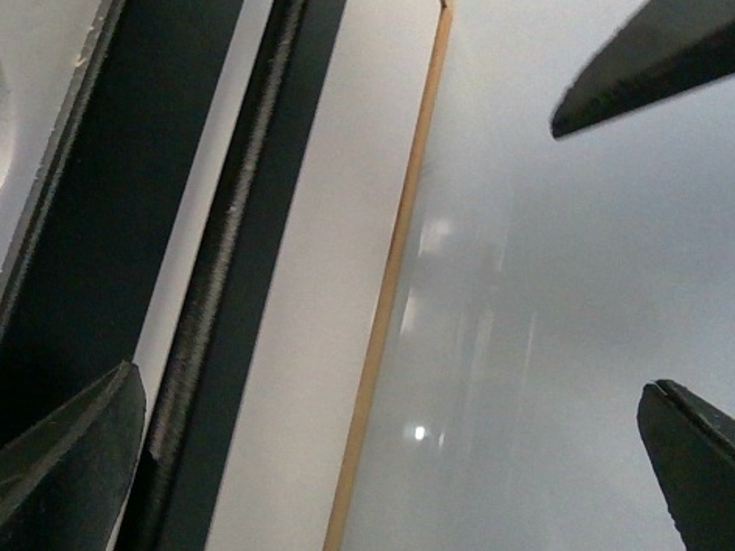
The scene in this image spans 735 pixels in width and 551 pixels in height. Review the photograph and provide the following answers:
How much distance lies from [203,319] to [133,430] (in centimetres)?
1.9

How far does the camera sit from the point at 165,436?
0.086 metres

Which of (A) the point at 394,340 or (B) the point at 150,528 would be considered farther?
(A) the point at 394,340

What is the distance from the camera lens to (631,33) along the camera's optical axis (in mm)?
105

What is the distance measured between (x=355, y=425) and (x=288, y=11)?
18.2 cm

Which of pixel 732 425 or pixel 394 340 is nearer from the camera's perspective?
pixel 732 425

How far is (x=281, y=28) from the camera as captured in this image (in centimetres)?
9.7

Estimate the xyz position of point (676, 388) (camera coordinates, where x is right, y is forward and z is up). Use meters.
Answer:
(0.046, 0.096, -0.017)

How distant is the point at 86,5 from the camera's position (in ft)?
0.315

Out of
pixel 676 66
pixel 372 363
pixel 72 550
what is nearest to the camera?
pixel 72 550

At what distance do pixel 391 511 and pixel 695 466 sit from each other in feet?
0.571

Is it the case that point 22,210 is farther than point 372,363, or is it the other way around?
point 372,363

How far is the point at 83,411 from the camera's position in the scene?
0.081 meters

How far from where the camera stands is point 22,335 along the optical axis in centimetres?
8.9

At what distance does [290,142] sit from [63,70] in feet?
0.123

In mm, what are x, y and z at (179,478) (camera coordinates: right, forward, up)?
(-27, 87, -29)

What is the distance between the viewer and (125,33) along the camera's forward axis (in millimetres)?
98

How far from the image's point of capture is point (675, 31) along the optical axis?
0.098m

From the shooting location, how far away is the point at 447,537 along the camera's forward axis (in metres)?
0.237

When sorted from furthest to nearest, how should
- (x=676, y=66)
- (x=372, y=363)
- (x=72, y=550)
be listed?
(x=372, y=363), (x=676, y=66), (x=72, y=550)

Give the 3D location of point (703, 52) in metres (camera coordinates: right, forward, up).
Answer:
(0.050, 0.094, 0.033)

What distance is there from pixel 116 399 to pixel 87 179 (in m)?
0.035

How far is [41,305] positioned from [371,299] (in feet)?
0.546
